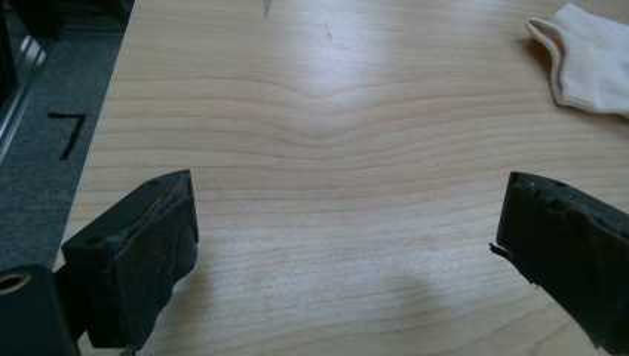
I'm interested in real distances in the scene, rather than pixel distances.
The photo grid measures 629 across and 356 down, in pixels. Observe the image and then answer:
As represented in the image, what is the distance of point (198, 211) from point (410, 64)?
0.14 meters

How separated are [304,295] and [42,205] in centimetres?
105.3

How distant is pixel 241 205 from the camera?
0.384ft

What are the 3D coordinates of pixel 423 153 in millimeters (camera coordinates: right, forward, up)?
(48, 143, 11)

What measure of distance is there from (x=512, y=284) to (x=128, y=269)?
0.12 m

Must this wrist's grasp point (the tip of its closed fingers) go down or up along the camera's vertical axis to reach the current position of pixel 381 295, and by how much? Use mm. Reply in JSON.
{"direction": "down", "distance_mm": 32}

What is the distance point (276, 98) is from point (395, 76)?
6.6cm

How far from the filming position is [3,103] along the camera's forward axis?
1.02 metres

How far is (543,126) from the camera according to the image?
16.5 cm

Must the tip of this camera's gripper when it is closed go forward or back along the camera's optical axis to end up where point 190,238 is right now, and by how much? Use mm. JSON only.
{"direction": "back", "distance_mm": 27}

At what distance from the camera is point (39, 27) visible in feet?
3.97

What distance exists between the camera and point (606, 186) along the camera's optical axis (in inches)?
5.83

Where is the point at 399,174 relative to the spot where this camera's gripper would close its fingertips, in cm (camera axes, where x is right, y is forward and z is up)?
(2.6, 2.1, 0.9)

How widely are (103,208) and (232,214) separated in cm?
4.3

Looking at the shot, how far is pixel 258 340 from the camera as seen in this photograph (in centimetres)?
9.4

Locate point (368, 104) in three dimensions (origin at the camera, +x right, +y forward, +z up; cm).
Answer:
(2.6, 15.5, 3.6)

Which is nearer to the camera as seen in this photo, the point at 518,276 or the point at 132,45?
the point at 518,276

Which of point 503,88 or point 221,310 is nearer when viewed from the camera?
point 221,310

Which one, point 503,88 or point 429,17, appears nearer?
point 503,88

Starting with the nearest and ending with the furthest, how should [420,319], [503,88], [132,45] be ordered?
1. [420,319]
2. [132,45]
3. [503,88]

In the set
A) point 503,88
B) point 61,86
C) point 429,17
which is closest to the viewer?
point 503,88

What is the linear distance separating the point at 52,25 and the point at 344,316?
65.11 inches

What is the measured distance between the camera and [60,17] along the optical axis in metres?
1.29

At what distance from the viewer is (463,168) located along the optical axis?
0.465ft

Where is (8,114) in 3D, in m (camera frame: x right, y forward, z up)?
(-0.961, 1.004, 0.199)

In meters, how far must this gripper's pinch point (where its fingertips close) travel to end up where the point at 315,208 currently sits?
0.01

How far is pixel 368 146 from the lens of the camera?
0.14 m
